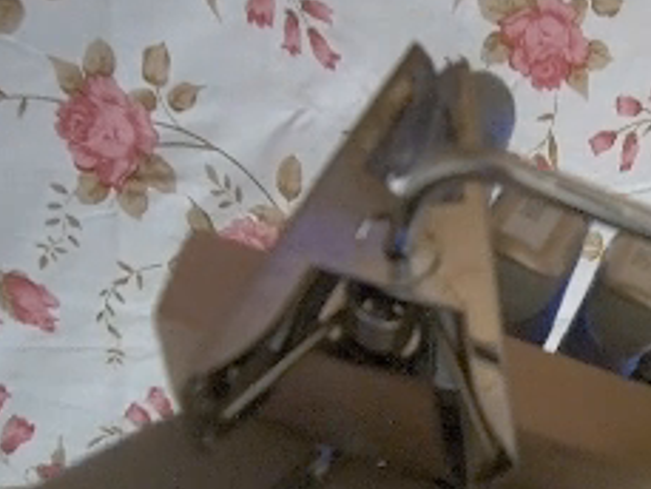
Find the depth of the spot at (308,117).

Roughly 17.5 inches.

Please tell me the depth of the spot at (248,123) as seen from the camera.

Roughly 17.6 inches.

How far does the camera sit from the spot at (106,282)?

Roughly 18.5 inches.

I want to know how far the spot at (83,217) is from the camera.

Roughly 18.4 inches.

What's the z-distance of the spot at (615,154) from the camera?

Roughly 16.6 inches.

